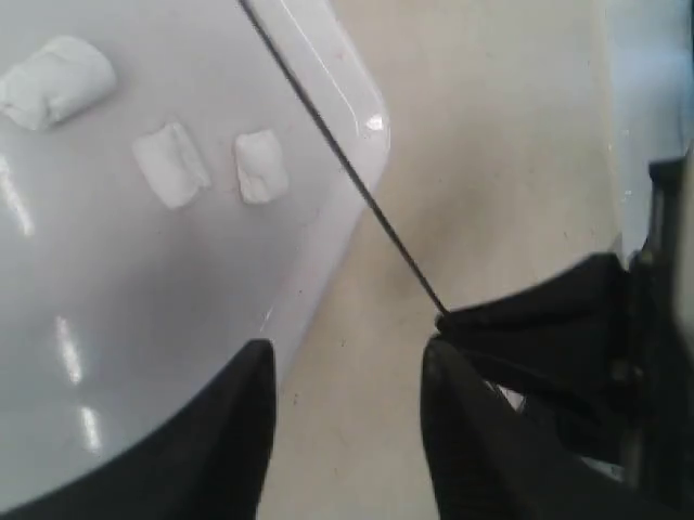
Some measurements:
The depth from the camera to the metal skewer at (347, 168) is 10.4 in.
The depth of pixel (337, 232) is 10.1 in.
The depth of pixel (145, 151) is 7.0 in.
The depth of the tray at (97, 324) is 6.5 in.
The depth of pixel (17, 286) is 5.8 in.
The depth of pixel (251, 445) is 3.7 in.
